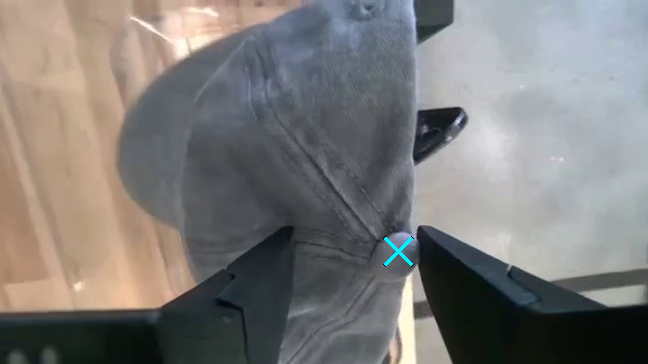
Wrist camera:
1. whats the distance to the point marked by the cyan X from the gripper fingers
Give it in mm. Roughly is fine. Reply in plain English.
The distance separating the point marked by the cyan X from the fingertips is 16 millimetres.
